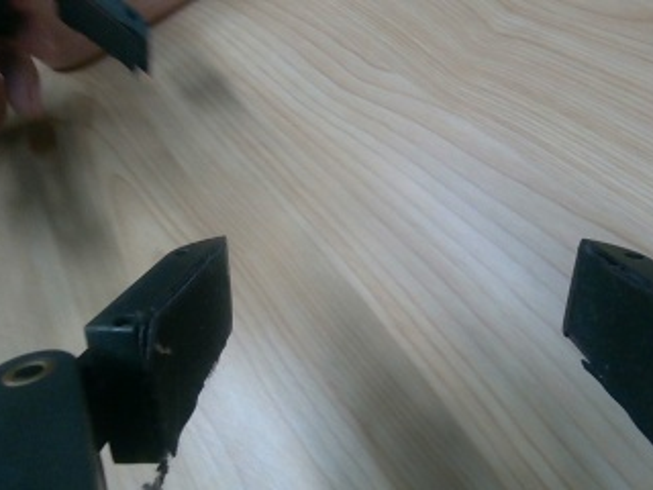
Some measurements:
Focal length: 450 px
Estimate depth: the spot at column 11, row 88. I need it in cm. Use a full sentence.

Seen from the camera, the spot at column 11, row 88 lies at a depth of 21.1 cm.

Compare the depth of the spot at column 305, row 399 and the spot at column 221, row 225. Which is farther? Use a full sentence.

Comparing the spot at column 305, row 399 with the spot at column 221, row 225, the object at greater depth is the spot at column 221, row 225.

Checking: how far is the spot at column 486, row 252 from the spot at column 305, row 399, in cm? Use a full sentence.

As the crow flies, the spot at column 486, row 252 to the spot at column 305, row 399 is 7.5 cm.

Next, the distance between the spot at column 258, row 190 and the spot at column 60, row 41. I need it in cm. Use a full sentence.

In the real scene, the spot at column 258, row 190 and the spot at column 60, row 41 are separated by 17.1 cm, point to point.

Check: the spot at column 486, row 252 nearer than 34 cm to camera? True or false?

True

Let me know the depth of the spot at column 258, row 190. I need it in cm. Use a full sentence.

The spot at column 258, row 190 is at a depth of 18.7 cm.

Depth order question: does the spot at column 60, row 41 come after the spot at column 462, row 111 going away from the camera? True or false?

True

